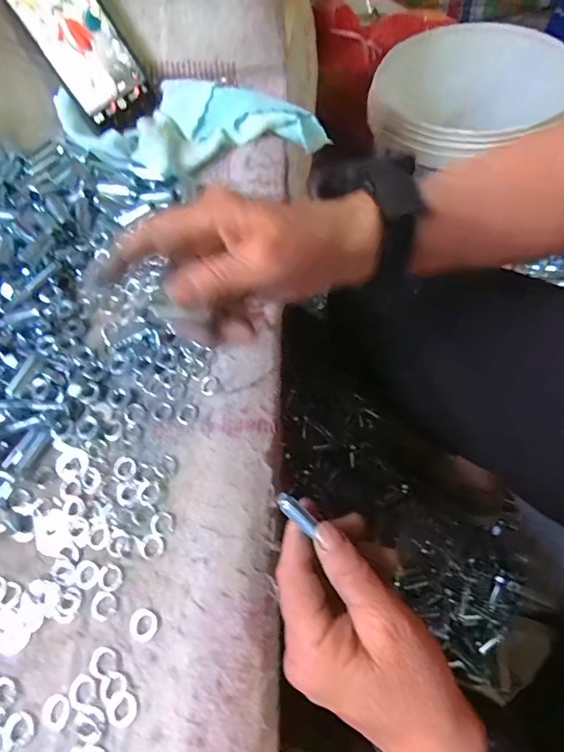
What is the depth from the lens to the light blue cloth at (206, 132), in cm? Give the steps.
Opposite edges: (67, 139), (313, 115)
Real size parallel to the image plane ≈ 23.6 cm
Size in the image = sqrt((313 - 67)^2 + (139 - 115)^2) = 247 px
Focal length ≈ 420 px
Depth = focal length * real size / size in the image = 420 * 23.6 / 247 = 40.1 cm
